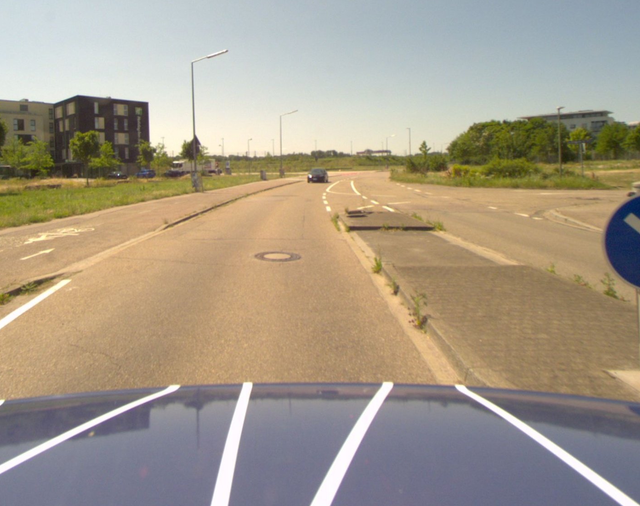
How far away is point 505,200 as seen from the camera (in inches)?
844

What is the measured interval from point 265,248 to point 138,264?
99.6 inches

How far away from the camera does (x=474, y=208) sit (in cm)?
1745

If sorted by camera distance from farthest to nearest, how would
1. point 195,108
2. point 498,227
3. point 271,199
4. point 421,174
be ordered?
point 421,174 > point 195,108 > point 271,199 > point 498,227

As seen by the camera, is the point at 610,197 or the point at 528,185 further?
the point at 528,185

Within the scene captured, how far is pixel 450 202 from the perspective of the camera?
20.0m

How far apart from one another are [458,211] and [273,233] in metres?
8.60

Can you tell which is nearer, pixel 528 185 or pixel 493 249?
pixel 493 249

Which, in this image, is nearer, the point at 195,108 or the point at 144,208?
the point at 144,208

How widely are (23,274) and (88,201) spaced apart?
13.5 metres

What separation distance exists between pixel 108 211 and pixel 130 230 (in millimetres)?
5332

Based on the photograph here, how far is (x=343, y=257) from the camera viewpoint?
26.7ft

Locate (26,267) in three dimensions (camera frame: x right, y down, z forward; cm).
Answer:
(-498, 30, 644)

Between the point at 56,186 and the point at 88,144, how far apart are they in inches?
240

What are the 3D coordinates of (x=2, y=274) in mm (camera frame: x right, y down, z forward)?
(-5012, 397, 5947)

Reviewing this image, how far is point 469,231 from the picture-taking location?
11.7 metres

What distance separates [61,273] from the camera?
6.32 metres

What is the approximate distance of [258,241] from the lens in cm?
947

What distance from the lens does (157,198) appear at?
19.3m

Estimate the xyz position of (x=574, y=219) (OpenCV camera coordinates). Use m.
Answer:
(7.02, -1.10, 13.24)

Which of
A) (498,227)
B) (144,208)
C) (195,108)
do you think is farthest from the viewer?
(195,108)

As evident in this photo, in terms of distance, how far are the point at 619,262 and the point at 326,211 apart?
13.2 m

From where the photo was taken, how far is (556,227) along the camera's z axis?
12.5 meters
